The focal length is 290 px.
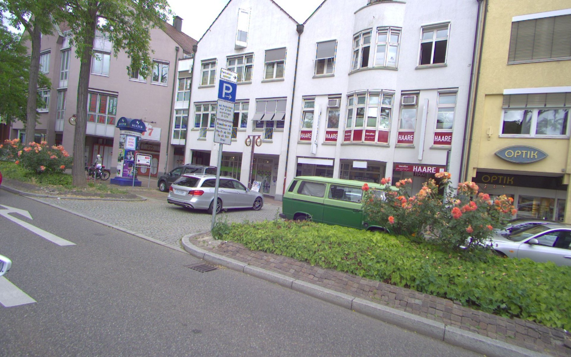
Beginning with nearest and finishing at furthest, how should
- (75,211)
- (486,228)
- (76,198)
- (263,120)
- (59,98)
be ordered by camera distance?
(486,228), (75,211), (76,198), (263,120), (59,98)

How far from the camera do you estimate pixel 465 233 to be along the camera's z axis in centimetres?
500

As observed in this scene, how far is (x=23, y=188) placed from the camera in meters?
10.9

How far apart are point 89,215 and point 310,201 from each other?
642 centimetres

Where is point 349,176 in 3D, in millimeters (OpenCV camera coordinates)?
(4408, -670, 20466)

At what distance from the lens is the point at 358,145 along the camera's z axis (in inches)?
666

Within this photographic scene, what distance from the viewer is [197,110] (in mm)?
25325

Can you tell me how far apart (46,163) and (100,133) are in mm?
16092

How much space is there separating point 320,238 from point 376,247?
42.5 inches

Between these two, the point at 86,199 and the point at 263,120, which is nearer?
the point at 86,199

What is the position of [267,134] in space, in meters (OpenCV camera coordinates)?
(-1.47, -3.80, 22.49)

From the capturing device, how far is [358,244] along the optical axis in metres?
5.49

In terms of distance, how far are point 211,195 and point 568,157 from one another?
15372mm

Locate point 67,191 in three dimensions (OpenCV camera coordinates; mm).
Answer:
(-8576, 183, 11494)

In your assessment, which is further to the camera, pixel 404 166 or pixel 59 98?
pixel 59 98

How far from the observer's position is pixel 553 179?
14671 mm

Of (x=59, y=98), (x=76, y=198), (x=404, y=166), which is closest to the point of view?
(x=76, y=198)

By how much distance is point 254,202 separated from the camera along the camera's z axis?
46.1ft

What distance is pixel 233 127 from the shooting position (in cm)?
672

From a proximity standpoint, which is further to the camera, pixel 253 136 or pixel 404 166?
pixel 253 136

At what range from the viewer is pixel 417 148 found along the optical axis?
15871 mm

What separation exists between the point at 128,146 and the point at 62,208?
10.9m

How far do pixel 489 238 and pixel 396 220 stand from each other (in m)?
1.60
